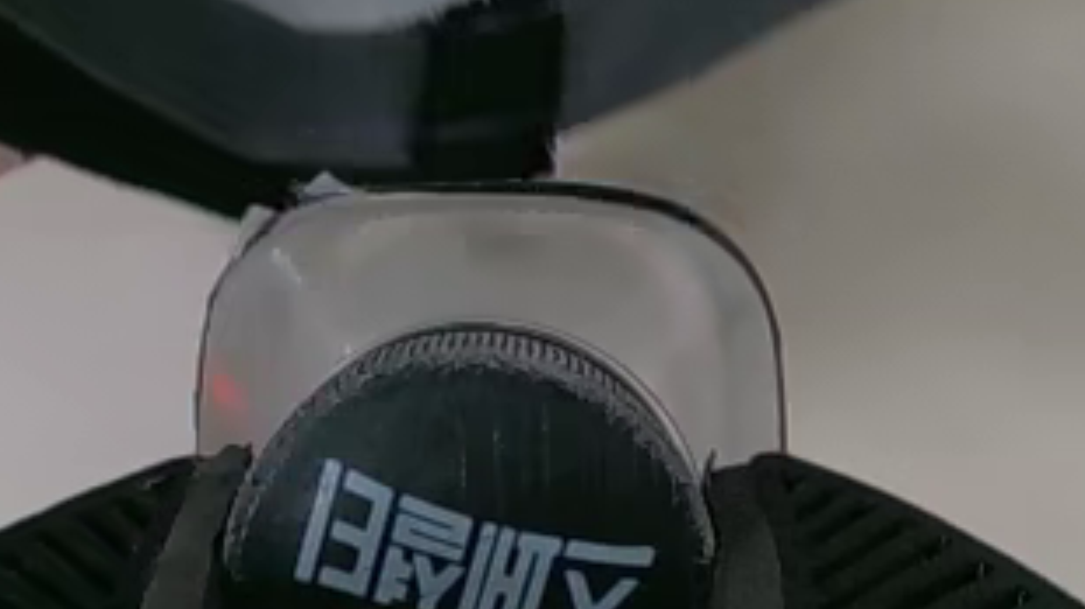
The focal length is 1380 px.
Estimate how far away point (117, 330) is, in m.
0.334
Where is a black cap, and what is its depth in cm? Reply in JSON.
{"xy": [474, 526], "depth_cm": 10.4}
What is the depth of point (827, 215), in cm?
34.4
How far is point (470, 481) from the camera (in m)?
0.104
